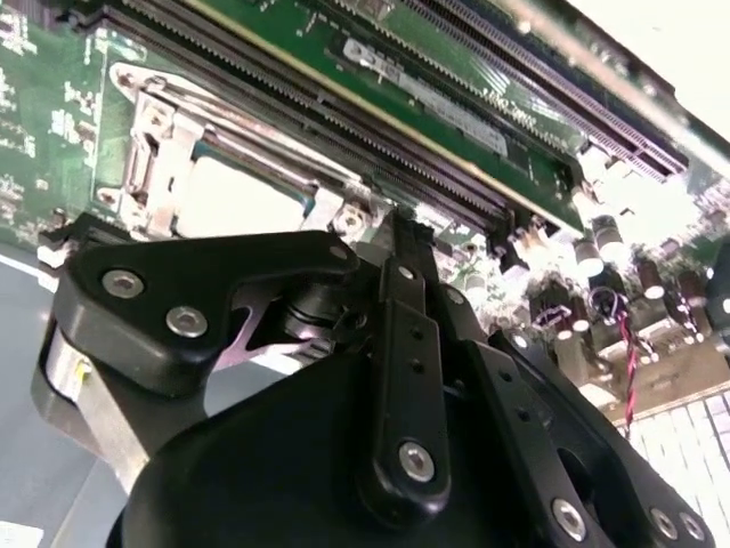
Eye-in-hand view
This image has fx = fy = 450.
how about the cpu at pixel 237,206, is it farther than 240 mm from the camera
(yes/no)
no
Looking from the camera, how much further away is the spot at 348,223 than the spot at 157,254? Tell me briefly.
Looks like 76 mm.
In this image, which is closer: the spot at 252,183 or the spot at 412,354? Tell me briefly.
Pretty sure it's the spot at 412,354.
What's the distance from my viewpoint to the spot at 562,319? Tell me briefly.
176 mm from the camera.
Along the viewing direction, how far away is the spot at 592,160? Tell me briefly.
133 mm from the camera.
